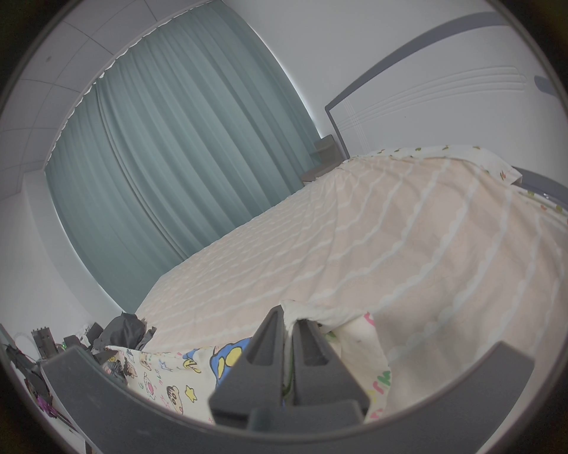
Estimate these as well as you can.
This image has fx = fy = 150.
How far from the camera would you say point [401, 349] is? 12.9cm
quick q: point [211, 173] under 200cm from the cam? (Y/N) Y
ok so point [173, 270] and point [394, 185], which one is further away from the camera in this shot Point [173, 270]
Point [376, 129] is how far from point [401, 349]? 88.8cm
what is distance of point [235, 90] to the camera 101.5cm
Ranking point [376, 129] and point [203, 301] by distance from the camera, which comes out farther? Point [376, 129]
